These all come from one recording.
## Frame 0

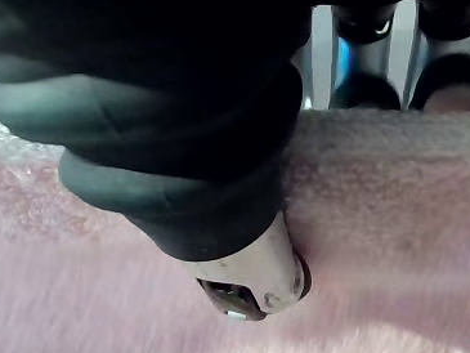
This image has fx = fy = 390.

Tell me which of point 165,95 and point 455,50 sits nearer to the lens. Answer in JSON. {"value": "point 165,95"}
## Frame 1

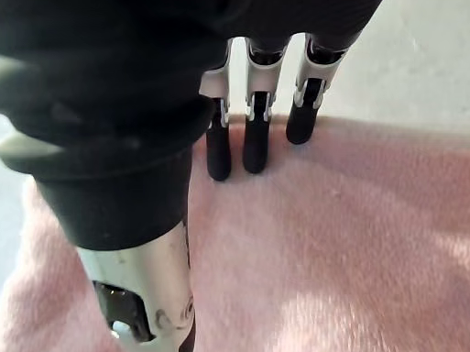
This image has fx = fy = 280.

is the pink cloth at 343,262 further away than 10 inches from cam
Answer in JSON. {"value": false}
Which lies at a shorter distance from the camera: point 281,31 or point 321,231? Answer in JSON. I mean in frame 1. {"value": "point 281,31"}
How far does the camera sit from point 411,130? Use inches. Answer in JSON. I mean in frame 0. {"value_in": 4.5}
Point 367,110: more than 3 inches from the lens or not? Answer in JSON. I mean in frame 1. {"value": true}
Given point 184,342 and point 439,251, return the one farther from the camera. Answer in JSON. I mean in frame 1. {"value": "point 439,251"}
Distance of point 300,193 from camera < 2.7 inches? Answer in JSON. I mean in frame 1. {"value": false}
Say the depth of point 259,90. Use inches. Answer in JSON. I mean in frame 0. {"value_in": 2.4}
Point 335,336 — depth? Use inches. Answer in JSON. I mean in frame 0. {"value_in": 4.5}
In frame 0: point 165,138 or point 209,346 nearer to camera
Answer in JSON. {"value": "point 165,138"}
